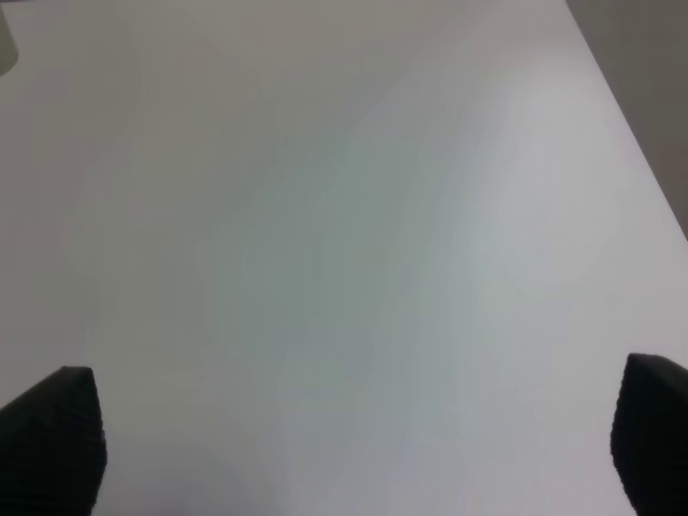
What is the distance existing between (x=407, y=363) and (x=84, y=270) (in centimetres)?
19.9

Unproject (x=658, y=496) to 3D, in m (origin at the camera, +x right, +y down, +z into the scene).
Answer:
(0.053, 0.039, 0.110)

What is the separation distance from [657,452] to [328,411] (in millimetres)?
234

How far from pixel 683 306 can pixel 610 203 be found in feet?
0.274

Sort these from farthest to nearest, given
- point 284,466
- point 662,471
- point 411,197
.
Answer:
point 411,197
point 284,466
point 662,471

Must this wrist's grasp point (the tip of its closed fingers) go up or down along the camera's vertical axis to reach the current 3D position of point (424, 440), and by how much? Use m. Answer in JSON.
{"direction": "down", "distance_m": 0.057}

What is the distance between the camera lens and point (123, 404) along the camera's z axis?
0.334m

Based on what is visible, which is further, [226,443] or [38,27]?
[38,27]

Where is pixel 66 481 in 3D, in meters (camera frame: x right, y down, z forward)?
(-0.044, 0.035, 0.104)

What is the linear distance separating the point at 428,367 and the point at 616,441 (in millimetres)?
224

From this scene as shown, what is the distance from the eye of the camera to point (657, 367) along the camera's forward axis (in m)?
0.114

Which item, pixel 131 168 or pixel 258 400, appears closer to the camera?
pixel 258 400

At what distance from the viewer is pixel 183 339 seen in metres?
0.358

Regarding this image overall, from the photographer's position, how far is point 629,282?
1.257 feet

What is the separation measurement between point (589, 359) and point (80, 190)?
1.077 feet

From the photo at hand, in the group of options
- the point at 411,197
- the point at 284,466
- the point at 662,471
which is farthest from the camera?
the point at 411,197

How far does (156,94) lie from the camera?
1.603 feet

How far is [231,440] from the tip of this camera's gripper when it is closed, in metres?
0.219

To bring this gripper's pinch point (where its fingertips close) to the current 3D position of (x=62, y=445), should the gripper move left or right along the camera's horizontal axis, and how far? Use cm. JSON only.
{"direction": "left", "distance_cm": 4.8}

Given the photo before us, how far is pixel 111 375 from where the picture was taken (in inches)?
13.55

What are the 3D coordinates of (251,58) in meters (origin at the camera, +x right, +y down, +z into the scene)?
(-0.072, -0.162, 0.518)

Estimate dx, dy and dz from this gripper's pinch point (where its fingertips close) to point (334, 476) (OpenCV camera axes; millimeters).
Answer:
(-8, 72, 191)

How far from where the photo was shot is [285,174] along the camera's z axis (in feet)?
1.438

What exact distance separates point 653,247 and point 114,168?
35.0cm

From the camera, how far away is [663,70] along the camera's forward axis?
774 millimetres

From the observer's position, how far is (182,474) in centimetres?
31.2
